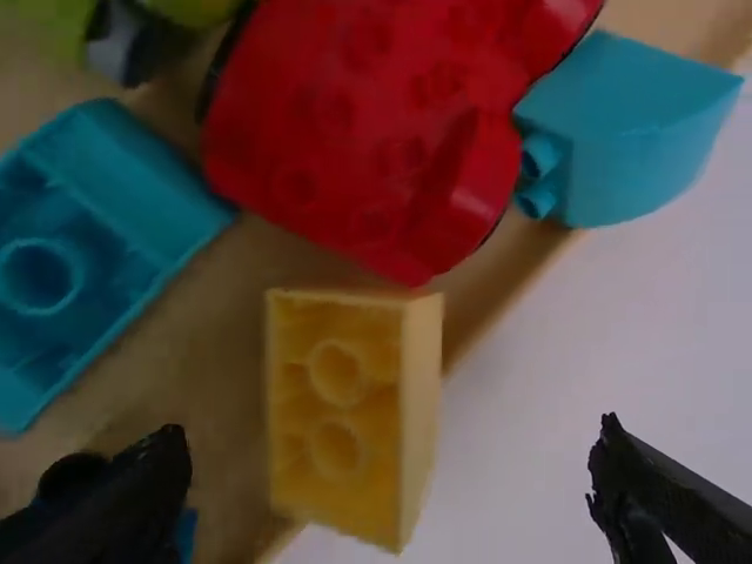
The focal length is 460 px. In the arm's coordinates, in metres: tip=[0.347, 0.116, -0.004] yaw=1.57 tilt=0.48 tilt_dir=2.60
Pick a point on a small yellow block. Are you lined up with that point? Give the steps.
Small yellow block: at (342, 416)
Where the gripper would land: (388, 452)
Error right in the picture ≈ -0.010 m
Error up in the picture ≈ 0.010 m
Picture right, in the arm's axes = (cos(yaw), sin(yaw)) = (cos(1.57), sin(1.57)) = (0.001, 1.000)
Picture up, in the arm's axes = (-sin(yaw), cos(yaw)) = (-1.000, 0.001)
Move = error right · picture right + error up · picture up = -0.010 · (0.001, 1.000) + 0.010 · (-1.000, 0.001) = (-0.010, -0.010) m
Target = tip + move = (0.347, 0.116) + (-0.010, -0.010) = (0.337, 0.106) m
Distance to move = √((-0.010)² + (-0.010)²) = 0.014 m
Lined up (within 0.02 m)? 0.014 < 0.02, so yes
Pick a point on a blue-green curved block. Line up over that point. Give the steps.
Blue-green curved block: at (646, 131)
Where the gripper would land: (388, 452)
Error right in the picture ≈ 0.049 m
Error up in the picture ≈ 0.065 m
Picture right, in the arm's axes = (cos(yaw), sin(yaw)) = (cos(1.57), sin(1.57)) = (0.001, 1.000)
Picture up, in the arm's axes = (-sin(yaw), cos(yaw)) = (-1.000, 0.001)
Move = error right · picture right + error up · picture up = 0.049 · (0.001, 1.000) + 0.065 · (-1.000, 0.001) = (-0.065, 0.049) m
Target = tip + move = (0.347, 0.116) + (-0.065, 0.049) = (0.282, 0.165) m
Distance to move = √((-0.065)² + 0.049²) = 0.081 m
Lined up before moving (within 0.02 m)? 0.081 ≥ 0.02, so no
